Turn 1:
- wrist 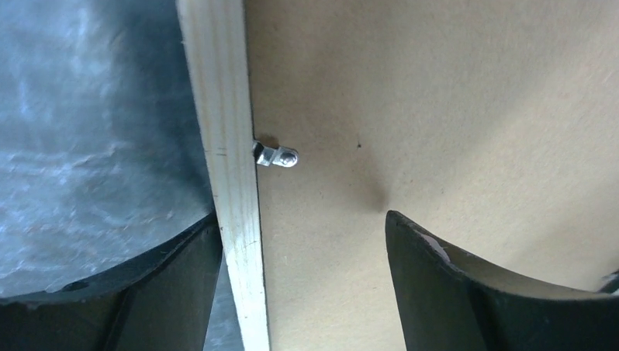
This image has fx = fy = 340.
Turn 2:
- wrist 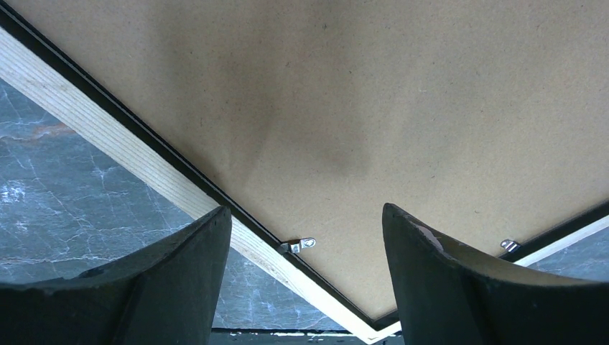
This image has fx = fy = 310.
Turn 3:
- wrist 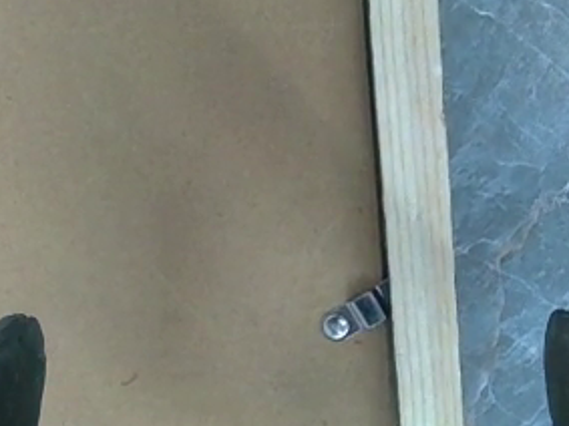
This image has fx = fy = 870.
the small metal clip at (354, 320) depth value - 203 millimetres
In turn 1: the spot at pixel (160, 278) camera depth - 82 millimetres
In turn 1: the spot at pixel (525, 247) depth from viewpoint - 220 millimetres
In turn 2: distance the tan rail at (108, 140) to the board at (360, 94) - 106 millimetres
